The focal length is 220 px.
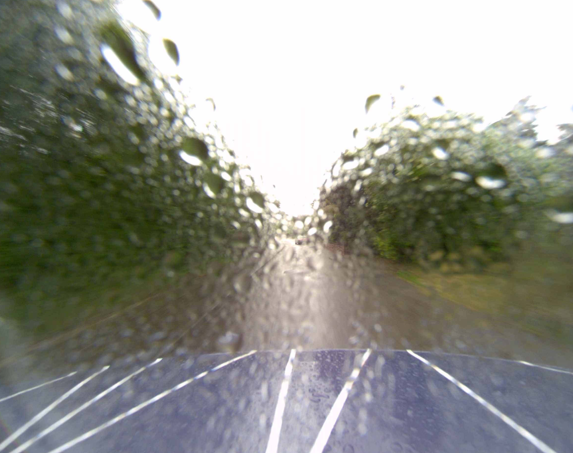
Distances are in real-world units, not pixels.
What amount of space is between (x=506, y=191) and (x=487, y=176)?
98 centimetres

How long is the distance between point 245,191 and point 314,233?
75.6 ft

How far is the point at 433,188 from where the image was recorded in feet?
19.6

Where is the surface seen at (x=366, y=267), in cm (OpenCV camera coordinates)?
(387, 199, 1056)

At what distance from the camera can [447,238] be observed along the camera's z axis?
6.78 meters

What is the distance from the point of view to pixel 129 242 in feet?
14.6

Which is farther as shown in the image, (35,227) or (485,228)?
(485,228)

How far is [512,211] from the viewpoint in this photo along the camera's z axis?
20.2ft

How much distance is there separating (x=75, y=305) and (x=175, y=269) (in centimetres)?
361

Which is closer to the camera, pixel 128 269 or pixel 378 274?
pixel 128 269

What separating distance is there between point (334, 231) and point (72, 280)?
15.8 metres

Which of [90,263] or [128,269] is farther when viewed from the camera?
[128,269]

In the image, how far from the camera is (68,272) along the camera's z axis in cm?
388

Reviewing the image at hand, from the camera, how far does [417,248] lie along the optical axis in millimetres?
7622

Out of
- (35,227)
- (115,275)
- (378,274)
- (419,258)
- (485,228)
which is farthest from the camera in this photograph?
(378,274)

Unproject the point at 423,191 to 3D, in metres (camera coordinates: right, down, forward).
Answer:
(3.81, -0.97, 6.11)

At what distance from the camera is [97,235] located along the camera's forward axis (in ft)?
14.4

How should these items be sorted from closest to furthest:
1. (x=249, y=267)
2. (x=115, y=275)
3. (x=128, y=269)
(x=115, y=275), (x=128, y=269), (x=249, y=267)

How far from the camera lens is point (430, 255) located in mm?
7466

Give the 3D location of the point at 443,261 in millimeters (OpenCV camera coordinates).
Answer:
(5241, 1151, 7235)

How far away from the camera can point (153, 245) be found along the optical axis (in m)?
6.00

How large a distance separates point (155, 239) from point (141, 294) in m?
1.40

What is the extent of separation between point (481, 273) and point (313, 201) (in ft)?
113
